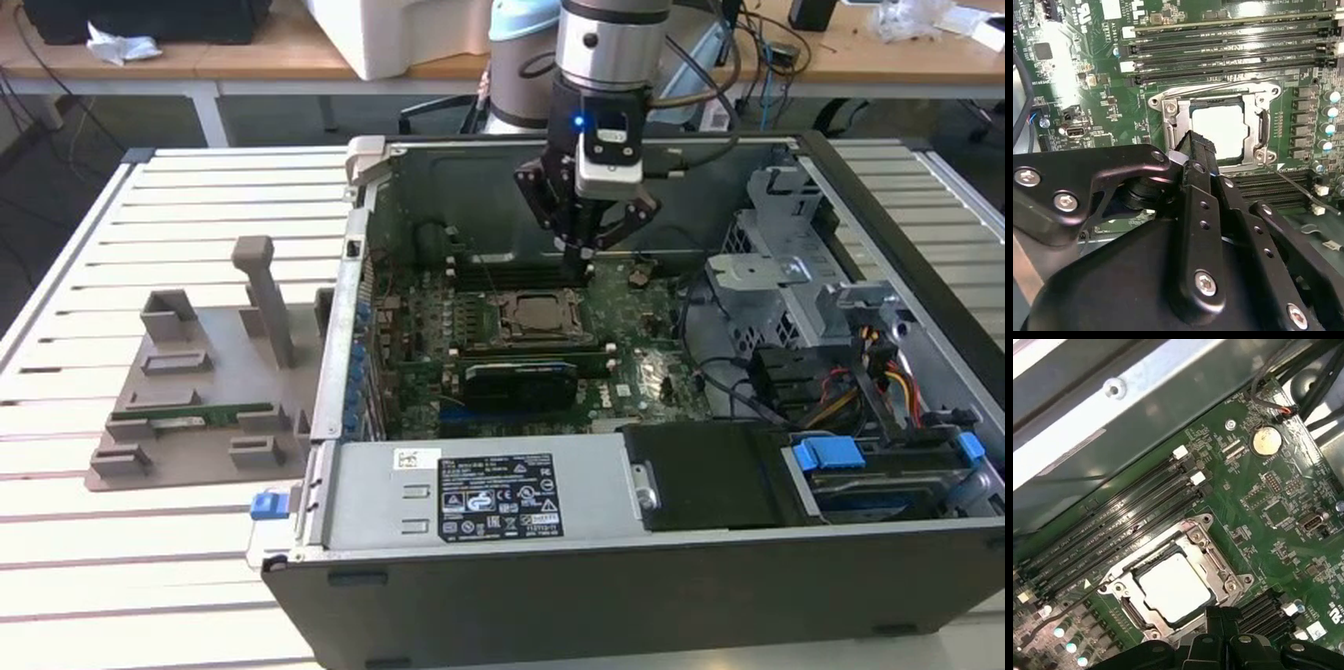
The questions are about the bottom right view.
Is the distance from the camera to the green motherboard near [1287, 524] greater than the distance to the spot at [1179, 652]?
yes
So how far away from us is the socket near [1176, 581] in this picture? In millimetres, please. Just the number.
222
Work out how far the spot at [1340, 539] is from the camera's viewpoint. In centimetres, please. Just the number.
21.8
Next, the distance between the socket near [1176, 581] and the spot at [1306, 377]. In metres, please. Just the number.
0.183
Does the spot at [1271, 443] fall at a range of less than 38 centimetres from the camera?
yes
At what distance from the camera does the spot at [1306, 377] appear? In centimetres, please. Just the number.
21.9
